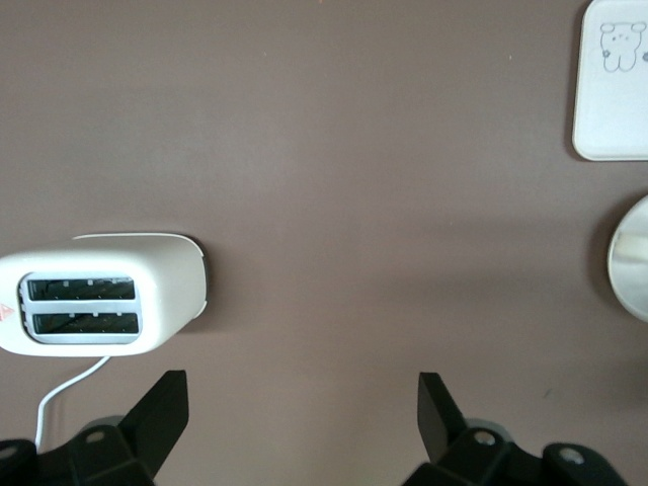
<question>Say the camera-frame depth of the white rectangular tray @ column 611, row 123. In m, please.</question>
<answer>The depth is 0.545 metres.</answer>
